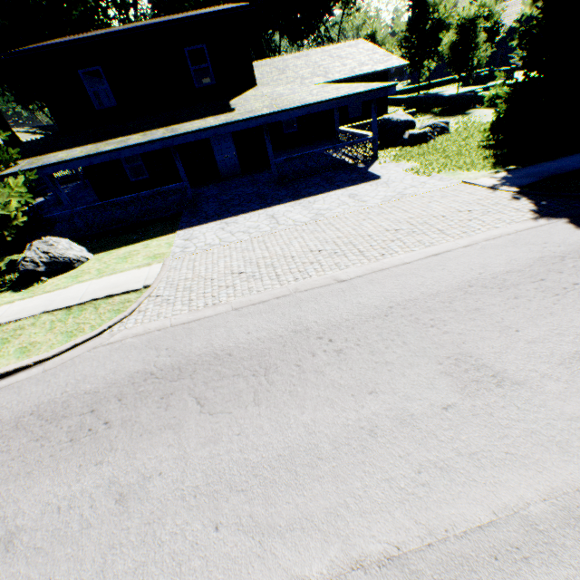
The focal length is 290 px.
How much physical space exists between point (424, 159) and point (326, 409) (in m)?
12.5

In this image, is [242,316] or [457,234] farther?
[457,234]

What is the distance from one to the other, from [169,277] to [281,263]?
3.13m

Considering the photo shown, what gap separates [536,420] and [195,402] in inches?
174

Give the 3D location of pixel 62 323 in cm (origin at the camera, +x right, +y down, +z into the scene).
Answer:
(-540, 81, 687)

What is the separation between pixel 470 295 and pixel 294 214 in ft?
21.4

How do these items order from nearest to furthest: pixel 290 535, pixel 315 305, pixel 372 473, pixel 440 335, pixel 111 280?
pixel 290 535, pixel 372 473, pixel 440 335, pixel 315 305, pixel 111 280

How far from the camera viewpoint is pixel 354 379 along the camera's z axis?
4250 mm

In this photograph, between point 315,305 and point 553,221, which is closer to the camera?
point 315,305

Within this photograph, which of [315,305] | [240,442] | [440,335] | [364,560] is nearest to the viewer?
[364,560]

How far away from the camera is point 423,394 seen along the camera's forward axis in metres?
3.87

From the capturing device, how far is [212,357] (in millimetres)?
5148

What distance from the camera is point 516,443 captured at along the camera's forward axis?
3.21 m

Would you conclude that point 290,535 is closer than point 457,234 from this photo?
Yes

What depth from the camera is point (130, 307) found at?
6895 millimetres

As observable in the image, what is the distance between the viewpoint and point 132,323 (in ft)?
21.2

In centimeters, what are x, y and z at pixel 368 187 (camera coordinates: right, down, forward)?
(301, -395, 1114)

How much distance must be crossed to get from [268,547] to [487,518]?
6.93ft

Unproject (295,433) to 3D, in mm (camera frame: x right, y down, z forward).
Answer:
(76, 1855, 3746)

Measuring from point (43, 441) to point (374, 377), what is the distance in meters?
5.03

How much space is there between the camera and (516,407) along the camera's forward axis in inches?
139

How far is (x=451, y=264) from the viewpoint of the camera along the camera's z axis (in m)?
6.09

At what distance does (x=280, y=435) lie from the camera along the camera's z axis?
12.3 feet
